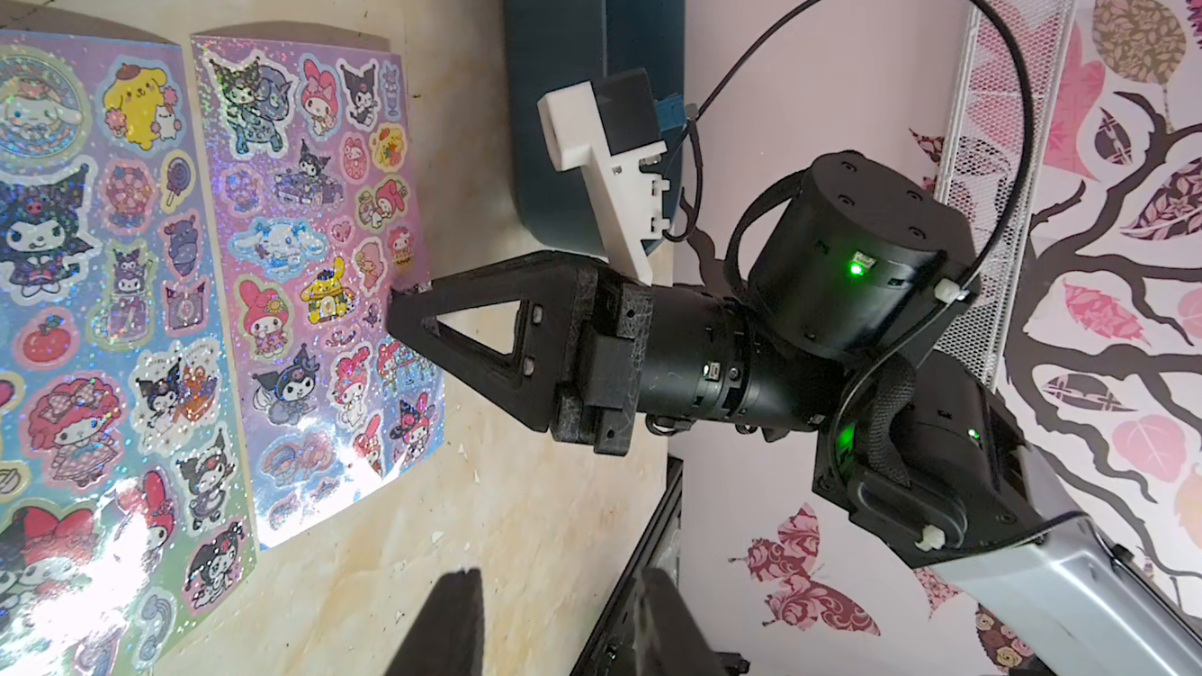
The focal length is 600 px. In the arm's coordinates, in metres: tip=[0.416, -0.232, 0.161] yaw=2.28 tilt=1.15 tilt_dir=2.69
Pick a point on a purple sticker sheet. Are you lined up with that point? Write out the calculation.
Purple sticker sheet: at (316, 211)
Spot straight below the gripper: (64, 450)
Error right in the image ≈ 0.084 m
Error up in the image ≈ 0.057 m
Image right, in the arm's axes = (cos(yaw), sin(yaw)) = (cos(2.28), sin(2.28)) = (-0.651, 0.759)
Image up, in the arm's axes = (-sin(yaw), cos(yaw)) = (-0.759, -0.651)
Move = error right × image right + error up × image up = 0.084 × (-0.651, 0.759) + 0.057 × (-0.759, -0.651) = (-0.098, 0.027) m
New position = tip + move = (0.416, -0.232) + (-0.098, 0.027) = (0.318, -0.205) m
Distance to move = √((-0.098)² + 0.027²) = 0.102 m
Lined up (within 0.02 m)? 0.102 ≥ 0.02, so no
